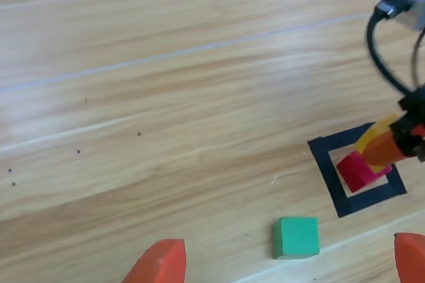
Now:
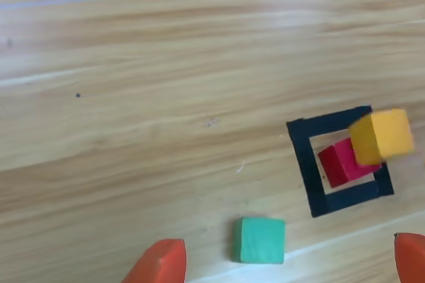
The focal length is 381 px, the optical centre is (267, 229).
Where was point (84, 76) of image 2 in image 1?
[142, 119]
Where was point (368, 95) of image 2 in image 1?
[375, 113]
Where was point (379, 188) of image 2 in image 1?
[393, 188]
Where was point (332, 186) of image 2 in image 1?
[351, 190]
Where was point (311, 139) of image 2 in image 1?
[330, 152]
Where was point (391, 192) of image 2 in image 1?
[404, 192]
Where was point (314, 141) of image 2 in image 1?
[332, 155]
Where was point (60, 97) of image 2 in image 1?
[125, 137]
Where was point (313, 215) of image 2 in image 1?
[339, 215]
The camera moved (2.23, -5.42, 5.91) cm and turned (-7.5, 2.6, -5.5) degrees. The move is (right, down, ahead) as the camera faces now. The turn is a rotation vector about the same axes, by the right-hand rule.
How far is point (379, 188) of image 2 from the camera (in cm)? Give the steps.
In image 1: (393, 188)
Lens distortion: small
With the camera's turn undone = (393, 188) rotated by (7.5, -2.6, 5.5) degrees = (382, 149)
Disparity in y = 149 - 188 = -39 px
Pixels from centre = 149 - 229 = -80 px
Depth = (focal length · move down - pixels from centre · move ahead) / disparity = (381 · (-5.42) - (-80) · 5.91) / (-39) = (-2065.02 - (-472.8)) / (-39) = -1592.22 / (-39) = 40.8 cm
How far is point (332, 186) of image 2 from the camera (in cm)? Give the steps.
In image 1: (351, 190)
Lens distortion: small
With the camera's turn undone = (351, 190) rotated by (7.5, -2.6, 5.5) degrees = (340, 147)
Disparity in y = 147 - 186 = -39 px
Pixels from centre = 147 - 229 = -82 px
Depth = (focal length · move down - pixels from centre · move ahead) / disparity = (381 · (-5.42) - (-82) · 5.91) / (-39) = (-2065.02 - (-484.62)) / (-39) = -1580.4 / (-39) = 40.5 cm
